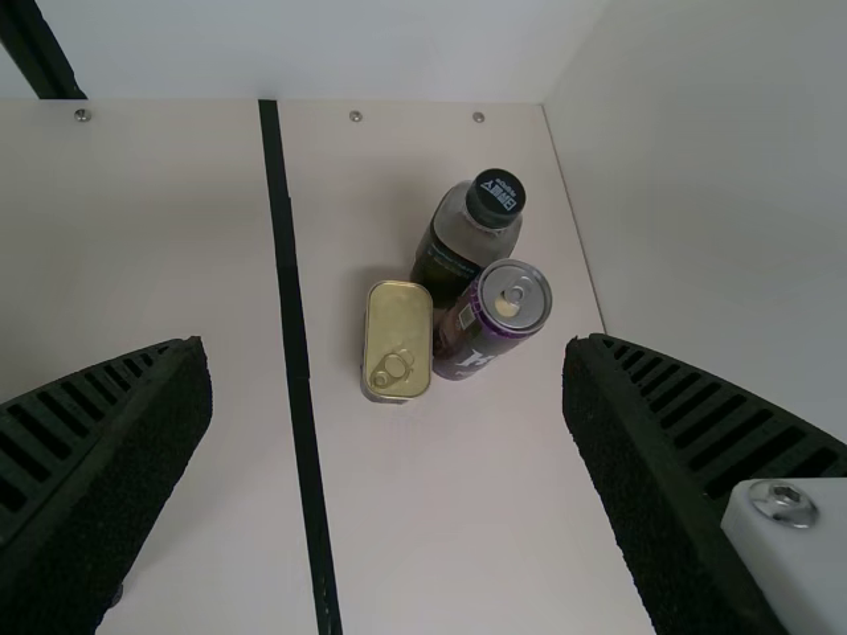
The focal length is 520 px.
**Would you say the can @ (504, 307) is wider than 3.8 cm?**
Yep.

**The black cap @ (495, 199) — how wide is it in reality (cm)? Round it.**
4 cm.

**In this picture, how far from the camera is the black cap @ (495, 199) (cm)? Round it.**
36 cm.

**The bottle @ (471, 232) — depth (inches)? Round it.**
15 in.

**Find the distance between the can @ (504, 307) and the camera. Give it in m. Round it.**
0.35 m.

